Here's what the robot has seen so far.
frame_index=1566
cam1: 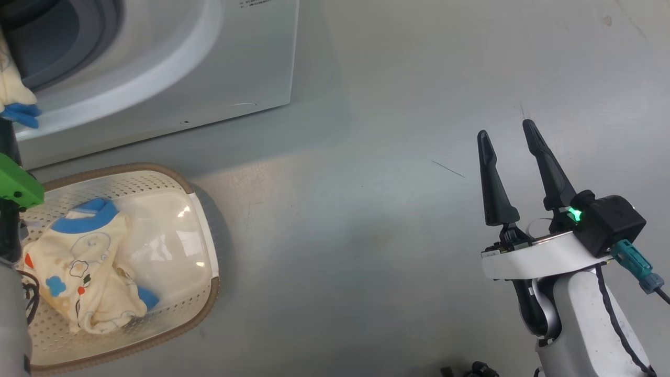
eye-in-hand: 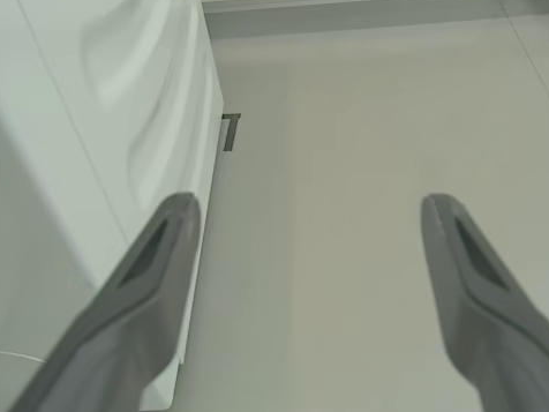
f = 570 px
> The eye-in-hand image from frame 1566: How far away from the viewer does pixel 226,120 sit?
817mm from the camera.
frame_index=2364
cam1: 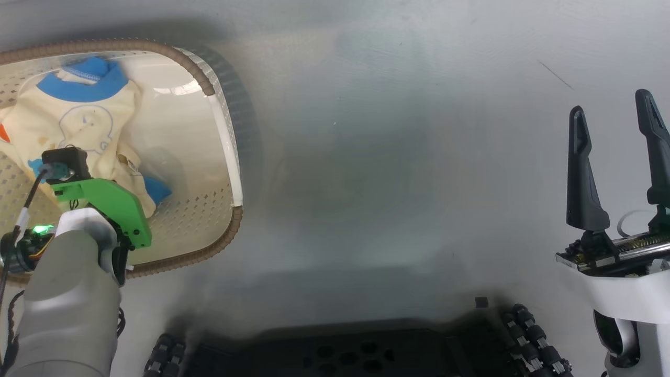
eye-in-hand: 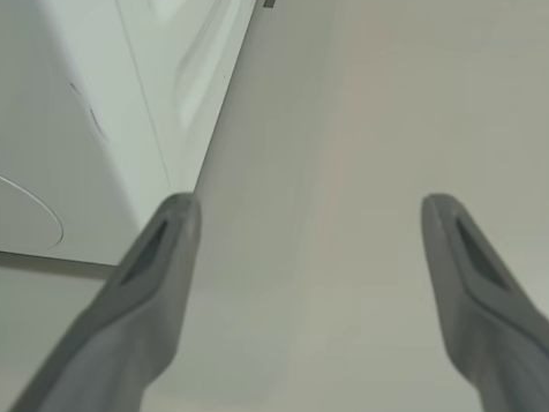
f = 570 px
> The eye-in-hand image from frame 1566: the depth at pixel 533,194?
Estimated at 630mm.
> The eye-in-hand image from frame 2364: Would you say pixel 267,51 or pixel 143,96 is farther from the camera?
Looks like pixel 267,51.
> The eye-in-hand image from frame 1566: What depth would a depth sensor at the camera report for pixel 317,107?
817mm or so.
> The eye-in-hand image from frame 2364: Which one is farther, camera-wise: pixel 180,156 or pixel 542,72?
pixel 542,72
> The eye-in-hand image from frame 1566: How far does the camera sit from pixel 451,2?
Somewhere near 1021mm.
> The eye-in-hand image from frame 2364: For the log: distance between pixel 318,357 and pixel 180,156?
My estimate is 174mm.
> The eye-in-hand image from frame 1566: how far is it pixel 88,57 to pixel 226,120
Close to 469mm.
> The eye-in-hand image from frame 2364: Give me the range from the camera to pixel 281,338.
I'd say 392mm.
